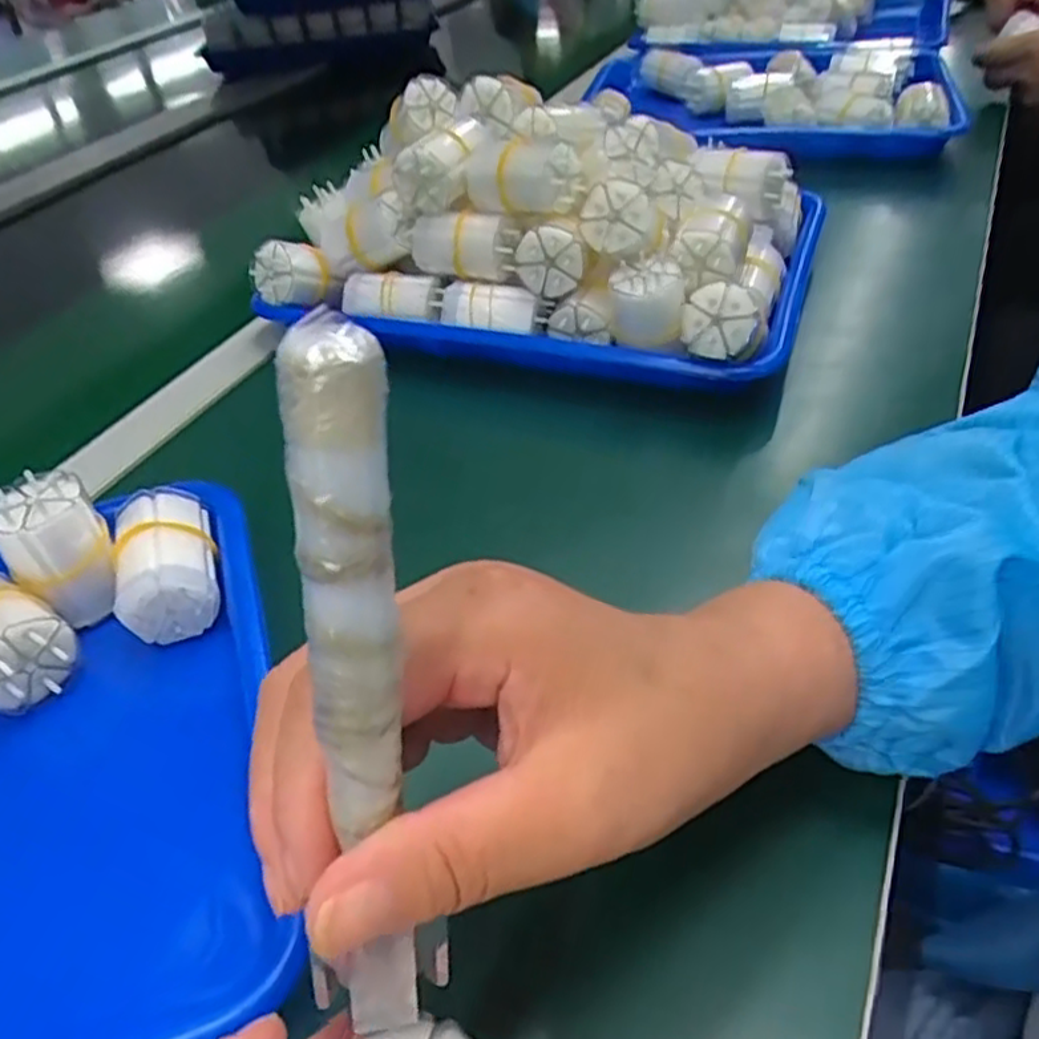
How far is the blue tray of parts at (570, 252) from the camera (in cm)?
51.1
